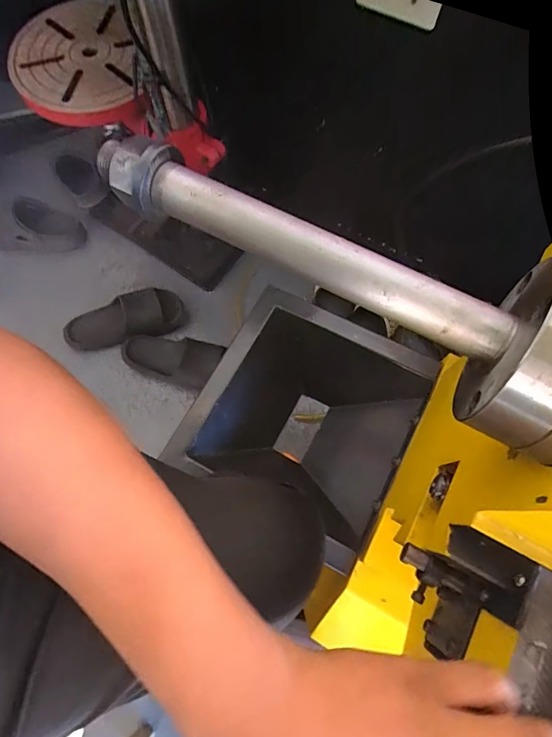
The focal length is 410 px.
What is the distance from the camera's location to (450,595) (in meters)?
0.329

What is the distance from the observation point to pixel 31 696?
0.286 meters

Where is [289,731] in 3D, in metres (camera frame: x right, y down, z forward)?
(0.006, 0.156, 0.178)

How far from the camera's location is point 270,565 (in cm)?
34.0

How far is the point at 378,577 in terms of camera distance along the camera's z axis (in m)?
0.446

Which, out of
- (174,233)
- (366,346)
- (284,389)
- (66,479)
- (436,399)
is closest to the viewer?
(66,479)

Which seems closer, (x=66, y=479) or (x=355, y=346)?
(x=66, y=479)

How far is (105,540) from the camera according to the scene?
0.196 metres

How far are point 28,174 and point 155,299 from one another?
41.1cm

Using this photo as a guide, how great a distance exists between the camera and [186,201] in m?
0.230

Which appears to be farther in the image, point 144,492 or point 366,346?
point 366,346

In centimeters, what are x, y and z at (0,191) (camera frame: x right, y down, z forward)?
(-67.3, -43.2, 101.1)

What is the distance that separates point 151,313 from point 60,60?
466 mm

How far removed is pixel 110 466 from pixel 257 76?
0.765 m

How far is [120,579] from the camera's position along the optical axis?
19.4cm

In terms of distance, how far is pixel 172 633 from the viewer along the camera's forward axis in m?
0.187

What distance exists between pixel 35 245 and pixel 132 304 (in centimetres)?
31.9

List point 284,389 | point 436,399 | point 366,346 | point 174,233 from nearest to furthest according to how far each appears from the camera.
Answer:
point 436,399 → point 366,346 → point 284,389 → point 174,233

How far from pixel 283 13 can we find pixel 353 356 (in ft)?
1.728

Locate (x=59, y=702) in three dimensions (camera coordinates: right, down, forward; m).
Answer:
(-0.154, 0.238, 0.294)

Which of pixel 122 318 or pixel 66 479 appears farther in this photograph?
pixel 122 318

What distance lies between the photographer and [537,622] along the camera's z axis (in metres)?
0.234

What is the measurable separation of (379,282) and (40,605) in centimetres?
32.1
